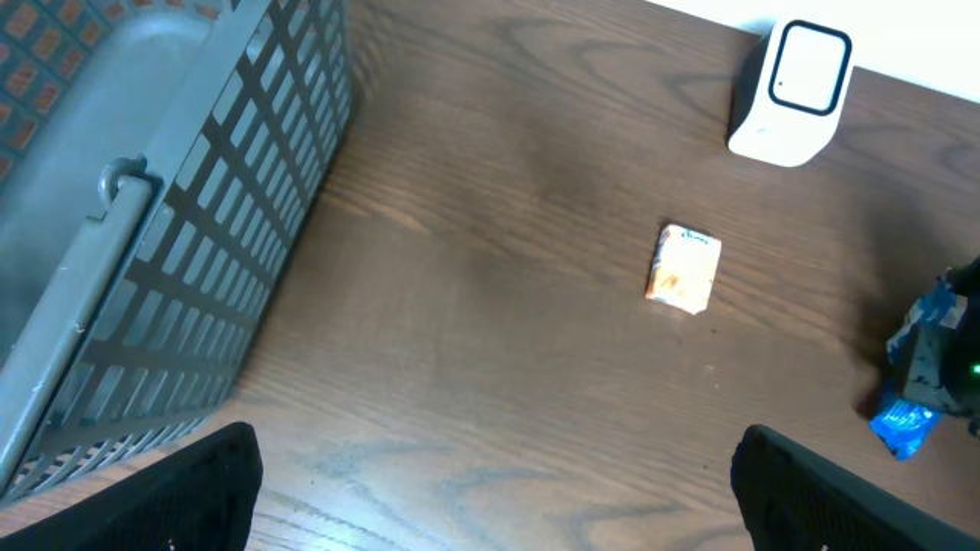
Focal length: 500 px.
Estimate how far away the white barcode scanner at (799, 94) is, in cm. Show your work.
Actual size ≈ 10.2 cm
Edges: (738, 78), (840, 106)
Apparent size = √((840 - 738)² + (106 - 78)²) = 106 px
Distance from the camera = focal length × actual size / apparent size = 500 × 10.2 / 106 = 48.1 cm
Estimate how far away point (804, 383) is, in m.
0.48
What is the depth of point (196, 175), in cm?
23.1
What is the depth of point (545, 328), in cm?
46.7
